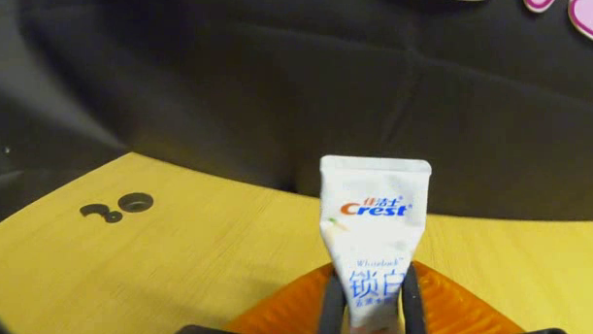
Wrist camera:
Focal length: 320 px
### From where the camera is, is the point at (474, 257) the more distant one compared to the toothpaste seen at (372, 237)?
Yes.

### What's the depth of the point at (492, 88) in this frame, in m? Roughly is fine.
Roughly 0.27 metres.

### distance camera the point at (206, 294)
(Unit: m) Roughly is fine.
Roughly 0.26 metres.

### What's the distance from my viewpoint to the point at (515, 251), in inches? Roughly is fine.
Roughly 12 inches.

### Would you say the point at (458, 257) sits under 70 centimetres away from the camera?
Yes.

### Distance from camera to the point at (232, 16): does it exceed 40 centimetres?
No.

